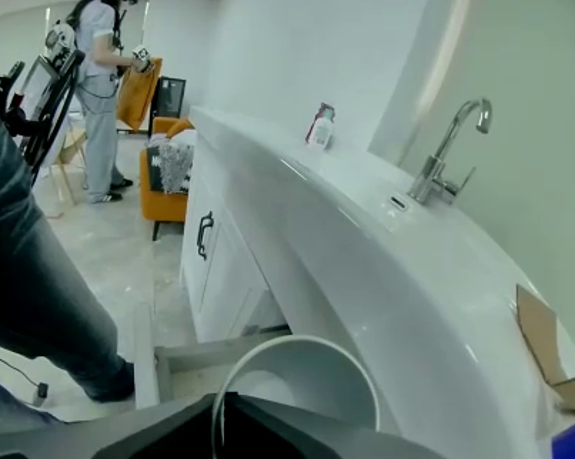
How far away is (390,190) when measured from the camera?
55.1 centimetres

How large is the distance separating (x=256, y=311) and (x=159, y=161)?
977mm

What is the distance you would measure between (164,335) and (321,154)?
0.916m

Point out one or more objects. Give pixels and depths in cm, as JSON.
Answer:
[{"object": "drawer", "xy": [196, 351], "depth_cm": 21.7}]

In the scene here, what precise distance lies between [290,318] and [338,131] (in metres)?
0.778

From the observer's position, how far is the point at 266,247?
0.275 m

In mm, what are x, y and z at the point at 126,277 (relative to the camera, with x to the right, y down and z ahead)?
(-776, 201, 824)

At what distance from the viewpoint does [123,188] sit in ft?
4.766

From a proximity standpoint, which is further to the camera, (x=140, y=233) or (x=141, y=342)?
(x=140, y=233)

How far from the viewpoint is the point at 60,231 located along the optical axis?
0.850 meters

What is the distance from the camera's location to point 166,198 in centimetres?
102.4

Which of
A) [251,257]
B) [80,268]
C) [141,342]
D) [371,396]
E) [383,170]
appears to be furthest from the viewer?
[80,268]

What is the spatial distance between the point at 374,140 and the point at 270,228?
0.624m

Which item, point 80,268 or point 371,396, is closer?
point 371,396

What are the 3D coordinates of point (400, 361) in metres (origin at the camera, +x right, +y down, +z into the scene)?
(0.054, 0.054, 0.083)

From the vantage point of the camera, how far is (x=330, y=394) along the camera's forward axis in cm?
11.0

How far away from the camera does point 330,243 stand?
0.132 metres

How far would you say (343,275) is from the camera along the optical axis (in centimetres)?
12.1
